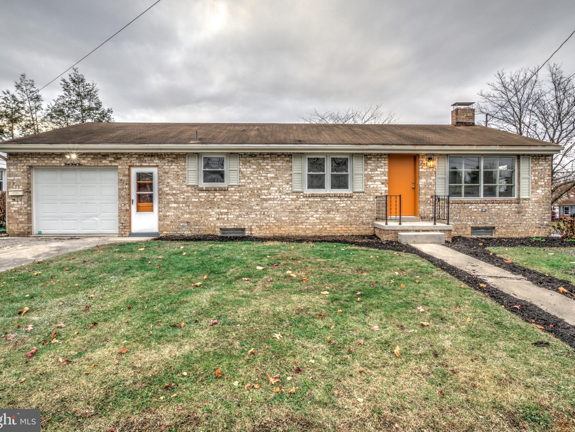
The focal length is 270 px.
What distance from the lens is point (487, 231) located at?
9.01 meters

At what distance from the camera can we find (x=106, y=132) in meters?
10.1

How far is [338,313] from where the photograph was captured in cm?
303

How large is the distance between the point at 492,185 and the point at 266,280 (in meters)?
9.29

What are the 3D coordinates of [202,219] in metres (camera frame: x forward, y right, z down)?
(8.87, -2.82, 0.13)

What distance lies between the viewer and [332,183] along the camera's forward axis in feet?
29.6

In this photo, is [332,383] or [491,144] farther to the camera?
[491,144]

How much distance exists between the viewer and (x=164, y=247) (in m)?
6.59

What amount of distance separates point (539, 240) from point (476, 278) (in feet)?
20.5

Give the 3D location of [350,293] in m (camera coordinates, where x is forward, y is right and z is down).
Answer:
(3.63, 0.87, 1.06)

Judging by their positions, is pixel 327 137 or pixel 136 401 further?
pixel 327 137

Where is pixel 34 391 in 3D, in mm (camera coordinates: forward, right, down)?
(1861, -1731, 1200)

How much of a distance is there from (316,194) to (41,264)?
692 cm

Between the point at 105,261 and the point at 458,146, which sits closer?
the point at 105,261

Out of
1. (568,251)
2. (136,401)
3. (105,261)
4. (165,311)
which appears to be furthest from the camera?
(568,251)

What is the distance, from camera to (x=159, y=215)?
29.0 feet

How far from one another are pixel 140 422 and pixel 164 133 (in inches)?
393

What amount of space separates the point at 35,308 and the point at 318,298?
11.1ft

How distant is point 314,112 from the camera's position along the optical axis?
2198cm

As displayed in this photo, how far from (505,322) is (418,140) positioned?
7.84m

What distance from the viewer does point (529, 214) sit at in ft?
29.6

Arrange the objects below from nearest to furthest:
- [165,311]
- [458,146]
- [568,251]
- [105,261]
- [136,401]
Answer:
1. [136,401]
2. [165,311]
3. [105,261]
4. [568,251]
5. [458,146]

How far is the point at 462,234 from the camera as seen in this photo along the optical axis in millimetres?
8976
